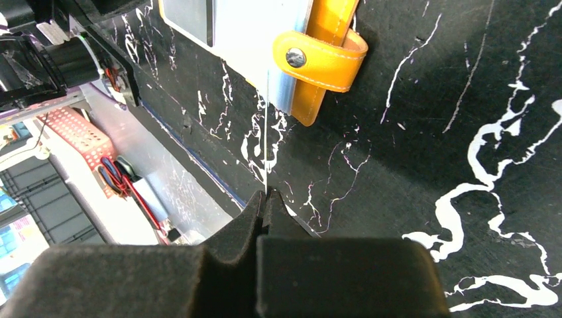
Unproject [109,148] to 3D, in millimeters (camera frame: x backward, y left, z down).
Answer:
(-754, 454, -37)

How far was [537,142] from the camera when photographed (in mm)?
103

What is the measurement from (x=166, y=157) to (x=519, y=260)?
440 millimetres

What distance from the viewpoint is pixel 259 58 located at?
16.7cm

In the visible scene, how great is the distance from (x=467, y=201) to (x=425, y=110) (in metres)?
0.048

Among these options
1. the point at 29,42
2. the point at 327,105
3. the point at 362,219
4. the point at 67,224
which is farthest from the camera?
the point at 67,224

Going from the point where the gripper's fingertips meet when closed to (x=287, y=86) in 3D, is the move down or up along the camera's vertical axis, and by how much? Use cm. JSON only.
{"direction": "up", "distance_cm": 5.7}

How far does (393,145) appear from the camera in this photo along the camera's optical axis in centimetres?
14.7

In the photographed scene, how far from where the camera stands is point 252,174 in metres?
0.276

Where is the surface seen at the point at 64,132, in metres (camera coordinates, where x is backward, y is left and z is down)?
(-0.733, 0.559, -0.077)

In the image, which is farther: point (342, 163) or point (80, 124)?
point (80, 124)

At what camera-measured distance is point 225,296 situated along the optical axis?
0.171ft

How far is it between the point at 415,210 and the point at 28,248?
2.728 meters

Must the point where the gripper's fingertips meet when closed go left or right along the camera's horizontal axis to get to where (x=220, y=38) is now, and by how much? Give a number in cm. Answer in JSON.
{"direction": "left", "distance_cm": 3.2}

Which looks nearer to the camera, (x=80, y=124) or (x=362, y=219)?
(x=362, y=219)

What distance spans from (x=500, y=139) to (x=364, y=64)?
0.210 feet

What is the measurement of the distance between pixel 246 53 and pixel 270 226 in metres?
0.121

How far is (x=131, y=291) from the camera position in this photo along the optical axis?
3.0cm

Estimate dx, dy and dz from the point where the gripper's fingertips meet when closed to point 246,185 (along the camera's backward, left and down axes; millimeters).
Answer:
(-149, 28, 6)

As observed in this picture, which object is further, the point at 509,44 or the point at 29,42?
the point at 29,42

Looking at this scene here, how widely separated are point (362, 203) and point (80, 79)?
16.78 inches

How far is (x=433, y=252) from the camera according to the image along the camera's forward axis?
0.536 ft

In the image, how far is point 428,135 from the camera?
131mm

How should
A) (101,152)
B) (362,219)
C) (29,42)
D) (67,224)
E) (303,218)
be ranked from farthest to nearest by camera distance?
(67,224)
(101,152)
(29,42)
(303,218)
(362,219)

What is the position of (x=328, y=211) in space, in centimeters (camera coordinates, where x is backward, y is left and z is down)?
(-21.6, -3.5, 3.7)

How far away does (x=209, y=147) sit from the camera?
31.7cm

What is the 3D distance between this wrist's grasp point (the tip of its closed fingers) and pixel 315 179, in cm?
6.7
